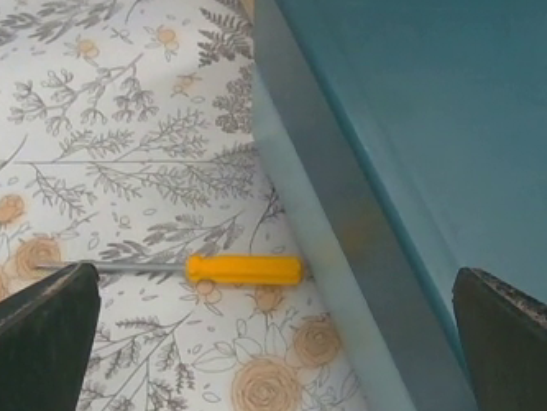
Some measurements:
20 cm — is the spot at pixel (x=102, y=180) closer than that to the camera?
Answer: no
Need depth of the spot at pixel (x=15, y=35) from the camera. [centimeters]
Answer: around 46.4 cm
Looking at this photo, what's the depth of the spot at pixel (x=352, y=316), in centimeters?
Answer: around 33.2 cm
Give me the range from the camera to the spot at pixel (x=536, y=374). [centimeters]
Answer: around 10.3 cm
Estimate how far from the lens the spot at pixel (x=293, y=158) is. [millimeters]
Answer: around 341 mm
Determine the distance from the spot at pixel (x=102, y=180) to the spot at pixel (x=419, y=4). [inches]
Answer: around 9.1 in
